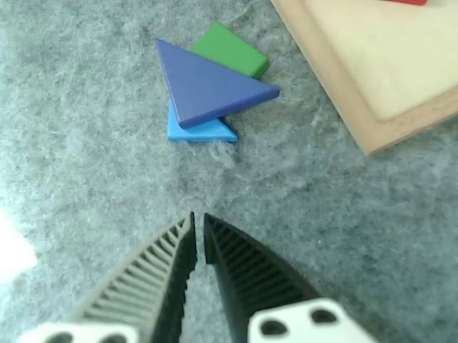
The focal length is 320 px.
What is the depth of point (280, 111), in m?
0.15
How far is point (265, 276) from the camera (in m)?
0.09
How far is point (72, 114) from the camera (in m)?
0.17
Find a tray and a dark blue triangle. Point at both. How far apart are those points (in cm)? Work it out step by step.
Tray: pixel (350, 100), depth ≈ 14.7 cm
Dark blue triangle: pixel (211, 87), depth ≈ 14.2 cm
Offset in the image plane ≈ 6.3 cm
Depth offset = 14.7 − 14.2 = 0.5 cm
Straight-line distance = √(offset in the image plane² + depth offset²) = √(6.3² + 0.5²) = 6.3 cm
